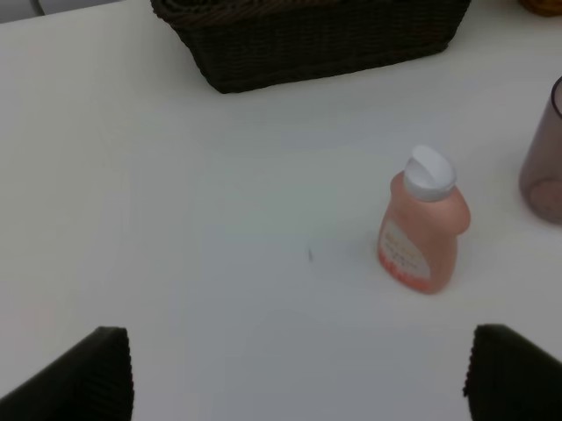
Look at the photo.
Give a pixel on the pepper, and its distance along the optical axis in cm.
not in view
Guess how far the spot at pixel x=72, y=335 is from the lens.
36.3 centimeters
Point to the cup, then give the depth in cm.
x=544, y=167, 36.3 centimeters
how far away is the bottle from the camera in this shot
31.8 centimeters
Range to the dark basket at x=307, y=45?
46.0 centimeters
